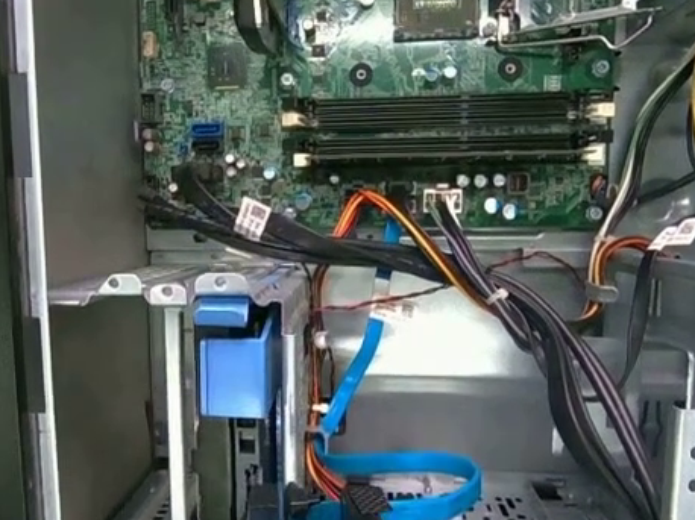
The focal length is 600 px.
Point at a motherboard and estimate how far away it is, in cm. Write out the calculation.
Location: (323, 55)
Edge pixels: (141, 70), (615, 70)
Span in the image = 615 − 141 = 474 px
Real span ≈ 24.6 cm
Distance = focal length × real span ÷ span in the image = 600 × 24.6 ÷ 474 = 31.1 cm
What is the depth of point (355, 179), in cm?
31.6
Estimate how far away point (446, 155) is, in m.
0.294
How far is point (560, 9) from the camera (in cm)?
29.7
